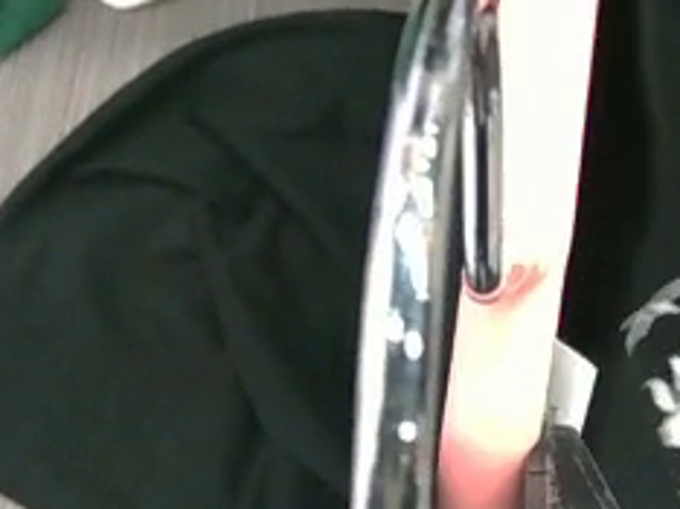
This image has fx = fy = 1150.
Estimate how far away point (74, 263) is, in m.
0.481
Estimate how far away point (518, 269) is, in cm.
13.0
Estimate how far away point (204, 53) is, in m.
0.483
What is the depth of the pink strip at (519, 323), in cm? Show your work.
True size ≈ 1.1 cm
Opposite edges: (460, 316), (555, 328)
Size in the image = √((555 − 460)² + (328 − 316)²) = 96 px
Depth = focal length × true size / size in the image = 1150 × 1.1 / 96 = 13.2 cm
